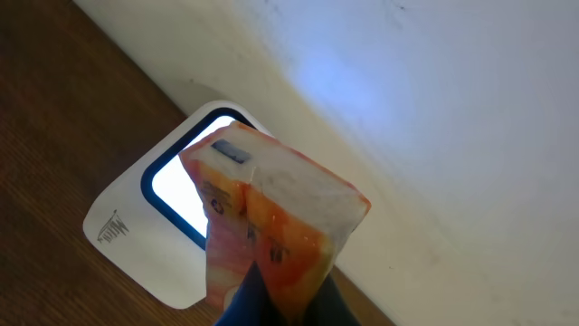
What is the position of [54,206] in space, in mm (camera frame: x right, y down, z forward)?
(-160, 30, 201)

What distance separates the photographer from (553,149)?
0.176 meters

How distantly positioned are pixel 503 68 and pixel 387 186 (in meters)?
0.113

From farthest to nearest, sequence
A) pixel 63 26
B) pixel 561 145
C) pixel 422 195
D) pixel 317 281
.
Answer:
1. pixel 63 26
2. pixel 422 195
3. pixel 561 145
4. pixel 317 281

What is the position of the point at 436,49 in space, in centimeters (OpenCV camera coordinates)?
(9.0, -6.8, 17.5)

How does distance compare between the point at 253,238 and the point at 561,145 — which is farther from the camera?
the point at 561,145

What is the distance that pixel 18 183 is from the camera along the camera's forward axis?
19.5 cm

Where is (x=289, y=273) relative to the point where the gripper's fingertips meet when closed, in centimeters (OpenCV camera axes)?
(0.1, -1.0, -2.9)

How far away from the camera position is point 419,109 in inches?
7.81

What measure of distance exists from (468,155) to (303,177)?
0.173 meters

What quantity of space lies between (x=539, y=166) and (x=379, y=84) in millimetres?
112

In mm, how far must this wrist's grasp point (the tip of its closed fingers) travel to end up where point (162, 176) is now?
119

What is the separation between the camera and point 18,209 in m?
0.189

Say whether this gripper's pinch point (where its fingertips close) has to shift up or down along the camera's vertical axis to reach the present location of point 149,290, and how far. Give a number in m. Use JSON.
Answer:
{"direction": "down", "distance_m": 0.055}

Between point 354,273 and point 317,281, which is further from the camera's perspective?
point 354,273

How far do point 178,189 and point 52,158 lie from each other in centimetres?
11.0

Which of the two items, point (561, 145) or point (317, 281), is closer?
point (317, 281)

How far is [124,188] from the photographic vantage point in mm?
172

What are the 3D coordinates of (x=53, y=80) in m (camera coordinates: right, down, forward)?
(-0.192, -0.067, 0.239)

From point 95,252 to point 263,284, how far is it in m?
0.184

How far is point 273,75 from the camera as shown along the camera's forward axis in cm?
23.5

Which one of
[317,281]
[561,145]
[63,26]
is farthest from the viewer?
[63,26]

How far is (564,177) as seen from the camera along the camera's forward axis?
18.1cm

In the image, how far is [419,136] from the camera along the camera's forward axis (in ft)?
0.683

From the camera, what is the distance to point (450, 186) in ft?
0.714

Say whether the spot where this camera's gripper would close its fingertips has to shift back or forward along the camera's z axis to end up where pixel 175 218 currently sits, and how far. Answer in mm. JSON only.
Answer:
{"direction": "forward", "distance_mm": 81}

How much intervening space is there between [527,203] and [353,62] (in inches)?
6.05
